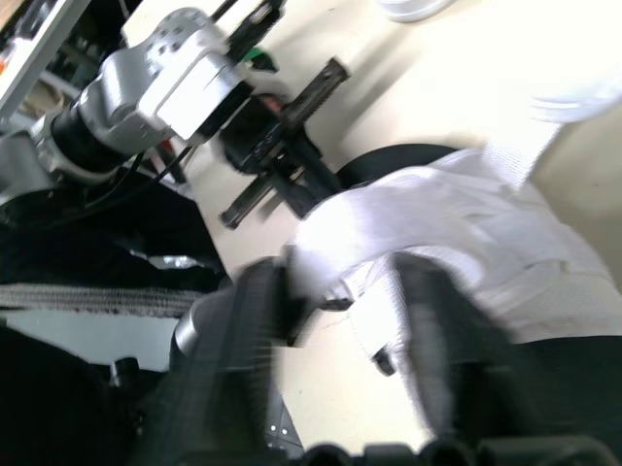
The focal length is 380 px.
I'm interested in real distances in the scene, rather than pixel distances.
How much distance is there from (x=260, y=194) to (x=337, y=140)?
2.52 inches

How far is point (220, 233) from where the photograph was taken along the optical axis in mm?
295

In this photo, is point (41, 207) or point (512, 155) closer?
point (512, 155)

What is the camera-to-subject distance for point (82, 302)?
2.501ft

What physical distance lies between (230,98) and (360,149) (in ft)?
0.29

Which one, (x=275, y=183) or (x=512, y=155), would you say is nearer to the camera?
(x=512, y=155)

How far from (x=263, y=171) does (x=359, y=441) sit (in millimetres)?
153

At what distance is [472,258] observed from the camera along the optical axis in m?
0.12

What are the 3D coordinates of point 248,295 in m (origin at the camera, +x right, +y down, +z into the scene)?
(-0.014, 0.013, 0.080)

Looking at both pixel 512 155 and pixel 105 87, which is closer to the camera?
pixel 512 155

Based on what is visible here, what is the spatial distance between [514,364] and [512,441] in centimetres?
1.7

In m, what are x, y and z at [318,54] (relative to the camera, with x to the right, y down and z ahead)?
(0.003, -0.138, 0.288)

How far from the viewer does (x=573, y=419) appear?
56 mm

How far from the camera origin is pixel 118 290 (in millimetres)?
790

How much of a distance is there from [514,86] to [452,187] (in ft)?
0.31

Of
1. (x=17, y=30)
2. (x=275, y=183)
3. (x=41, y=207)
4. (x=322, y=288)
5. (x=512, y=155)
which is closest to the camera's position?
(x=322, y=288)

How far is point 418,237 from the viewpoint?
4.15 inches

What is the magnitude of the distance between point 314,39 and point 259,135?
0.14m

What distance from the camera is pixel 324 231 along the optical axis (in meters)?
0.10

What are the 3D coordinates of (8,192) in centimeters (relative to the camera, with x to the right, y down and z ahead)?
(-22.2, -3.1, 27.0)

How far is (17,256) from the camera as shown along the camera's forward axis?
26.04 inches

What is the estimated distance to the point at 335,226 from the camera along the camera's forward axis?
94mm

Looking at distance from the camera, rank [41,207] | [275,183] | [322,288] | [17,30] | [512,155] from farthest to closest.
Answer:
[17,30]
[41,207]
[275,183]
[512,155]
[322,288]
